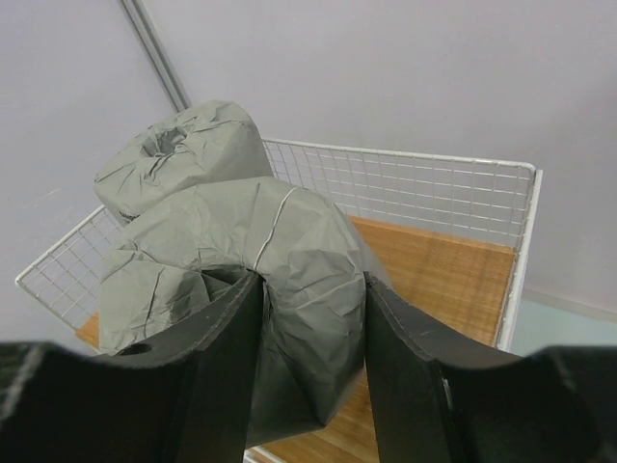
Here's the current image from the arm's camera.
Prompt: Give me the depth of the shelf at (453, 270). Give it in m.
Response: 0.264 m

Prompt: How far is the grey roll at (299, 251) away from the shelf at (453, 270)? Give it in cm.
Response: 17.6 cm

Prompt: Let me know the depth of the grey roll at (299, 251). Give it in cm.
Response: 12.3 cm

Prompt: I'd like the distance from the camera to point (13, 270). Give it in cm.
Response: 66.6 cm

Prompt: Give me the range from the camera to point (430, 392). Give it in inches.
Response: 2.4 in

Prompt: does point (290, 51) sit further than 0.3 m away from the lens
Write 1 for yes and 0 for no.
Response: 1

